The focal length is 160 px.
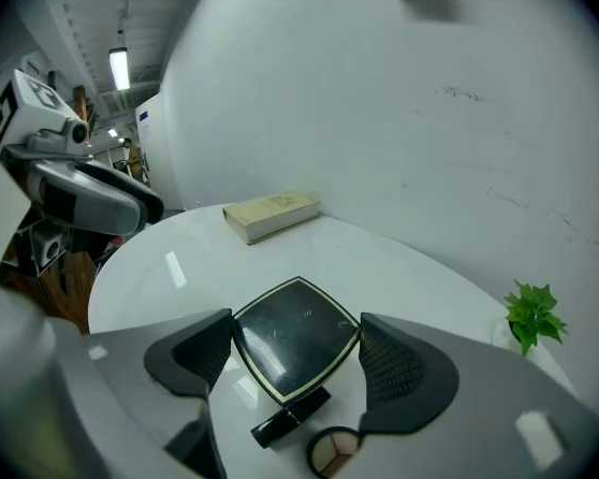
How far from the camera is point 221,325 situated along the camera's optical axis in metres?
0.077

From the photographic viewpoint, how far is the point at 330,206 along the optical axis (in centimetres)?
43.7

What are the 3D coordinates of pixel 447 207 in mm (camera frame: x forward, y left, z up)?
(243, -280, 59)

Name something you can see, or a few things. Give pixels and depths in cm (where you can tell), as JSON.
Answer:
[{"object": "round eyeshadow pan", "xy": [330, 452]}, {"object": "lower-centre lipstick", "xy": [290, 417]}, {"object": "black square compact", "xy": [294, 337], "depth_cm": 8.7}]

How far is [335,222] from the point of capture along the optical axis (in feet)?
1.384

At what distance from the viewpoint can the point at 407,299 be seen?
0.214m

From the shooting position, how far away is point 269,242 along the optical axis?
349 millimetres

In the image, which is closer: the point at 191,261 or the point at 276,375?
the point at 276,375

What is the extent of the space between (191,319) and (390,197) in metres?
0.376

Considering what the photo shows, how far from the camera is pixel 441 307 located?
19.1cm

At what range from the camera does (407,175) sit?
275mm

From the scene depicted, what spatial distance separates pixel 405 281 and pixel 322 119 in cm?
39.6

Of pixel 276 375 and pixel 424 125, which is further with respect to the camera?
pixel 424 125

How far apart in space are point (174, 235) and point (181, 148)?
5.094 feet

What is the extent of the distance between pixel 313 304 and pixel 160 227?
55.9 cm

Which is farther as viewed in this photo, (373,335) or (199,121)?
(199,121)

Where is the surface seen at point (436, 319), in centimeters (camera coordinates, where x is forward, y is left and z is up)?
(17.8, -19.5, -11.5)

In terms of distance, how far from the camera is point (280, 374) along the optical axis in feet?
0.232
